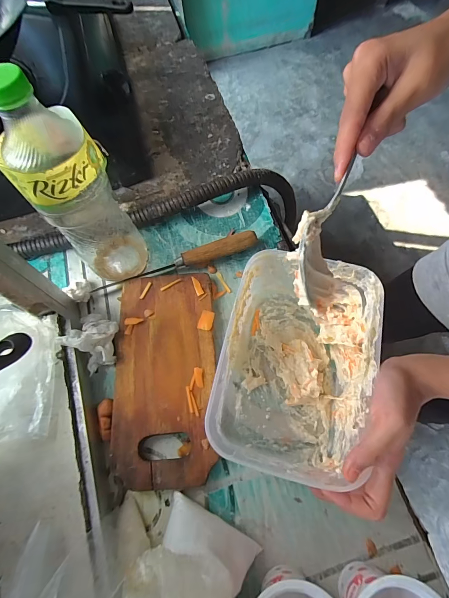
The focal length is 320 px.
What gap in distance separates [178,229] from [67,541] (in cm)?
35.8

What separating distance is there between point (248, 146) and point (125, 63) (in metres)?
1.042

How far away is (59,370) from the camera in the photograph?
33.7 cm

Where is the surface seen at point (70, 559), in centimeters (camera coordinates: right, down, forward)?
(-12.2, 20.7, 25.2)

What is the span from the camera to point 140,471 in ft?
1.019

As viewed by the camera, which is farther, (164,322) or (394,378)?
(164,322)

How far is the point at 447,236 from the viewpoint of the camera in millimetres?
1281

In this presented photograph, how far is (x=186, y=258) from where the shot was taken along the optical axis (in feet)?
1.297

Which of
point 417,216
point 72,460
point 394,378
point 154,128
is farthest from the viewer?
point 417,216

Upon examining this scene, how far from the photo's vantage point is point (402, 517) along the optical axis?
0.299 metres

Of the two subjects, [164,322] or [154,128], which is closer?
[164,322]

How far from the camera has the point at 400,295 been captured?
0.573m

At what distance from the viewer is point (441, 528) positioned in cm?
90.3

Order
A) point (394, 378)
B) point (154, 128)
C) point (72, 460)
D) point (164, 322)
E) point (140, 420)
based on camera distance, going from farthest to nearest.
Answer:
point (154, 128) → point (164, 322) → point (140, 420) → point (72, 460) → point (394, 378)

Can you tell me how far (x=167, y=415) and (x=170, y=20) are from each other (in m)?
0.761

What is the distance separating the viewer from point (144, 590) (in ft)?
0.819

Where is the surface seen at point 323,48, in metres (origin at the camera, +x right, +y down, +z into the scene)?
(0.581, -1.485, 1.849)

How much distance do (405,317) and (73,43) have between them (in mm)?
705

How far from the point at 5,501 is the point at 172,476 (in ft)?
0.507

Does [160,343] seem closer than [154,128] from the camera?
Yes

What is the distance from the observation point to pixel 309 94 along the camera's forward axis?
5.445ft

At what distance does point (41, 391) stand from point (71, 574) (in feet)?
0.517

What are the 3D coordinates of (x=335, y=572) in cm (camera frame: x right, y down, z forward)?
(9.8, 24.2, 28.3)
